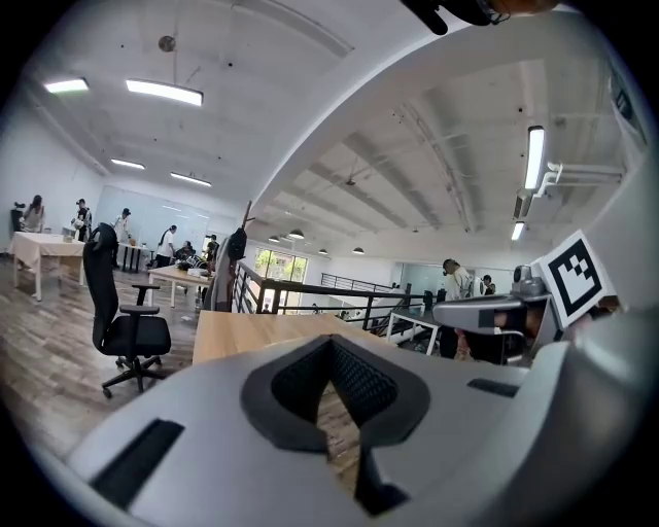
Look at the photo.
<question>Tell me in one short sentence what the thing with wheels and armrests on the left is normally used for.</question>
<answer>It is used for sitting on, usually at a desk.</answer>
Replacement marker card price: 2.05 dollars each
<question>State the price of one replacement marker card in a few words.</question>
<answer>2.05 dollars</answer>
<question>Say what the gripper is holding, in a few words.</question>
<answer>Nothing, it's empty</answer>
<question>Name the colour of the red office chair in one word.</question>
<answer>Black</answer>
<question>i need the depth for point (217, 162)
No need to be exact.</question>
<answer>3.2 m</answer>
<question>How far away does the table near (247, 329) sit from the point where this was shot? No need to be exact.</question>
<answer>0.8 m</answer>
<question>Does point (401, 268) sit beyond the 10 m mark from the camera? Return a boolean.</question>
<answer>false</answer>
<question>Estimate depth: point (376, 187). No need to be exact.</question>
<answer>4.0 m</answer>
